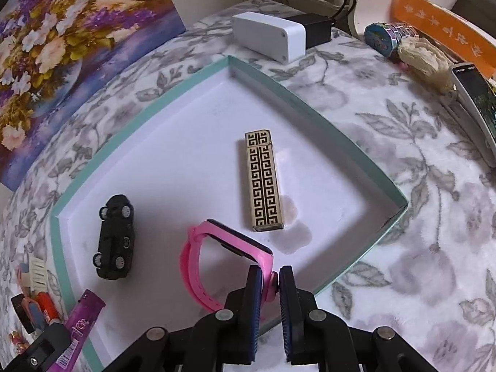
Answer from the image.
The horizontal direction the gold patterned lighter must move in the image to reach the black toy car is left.
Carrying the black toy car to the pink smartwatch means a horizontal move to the right in the frame.
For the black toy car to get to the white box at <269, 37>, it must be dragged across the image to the right.
